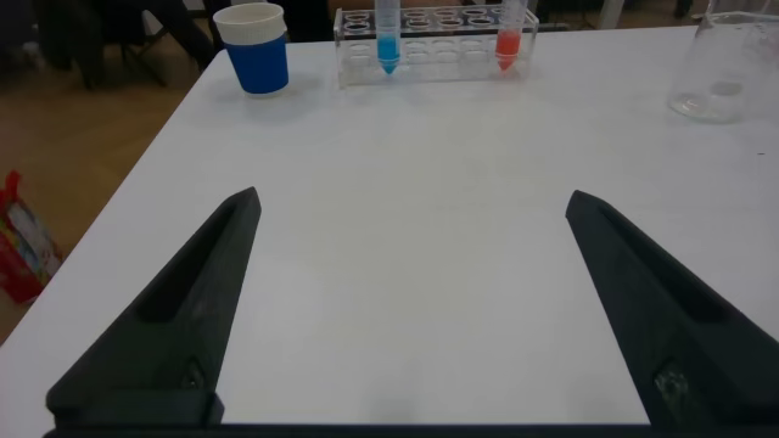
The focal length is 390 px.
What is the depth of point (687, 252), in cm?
28.4
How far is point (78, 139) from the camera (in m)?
1.735
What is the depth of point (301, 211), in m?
0.327
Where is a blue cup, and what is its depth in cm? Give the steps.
Position in the image: (250, 23)
Opposite edges: (228, 53), (285, 45)
Apparent span = sqrt((285 - 228)^2 + (53 - 45)^2) = 58 px
Actual span ≈ 6.3 cm
Distance from the camera = focal length * actual span / apparent span = 390 * 6.3 / 58 = 42.4 cm
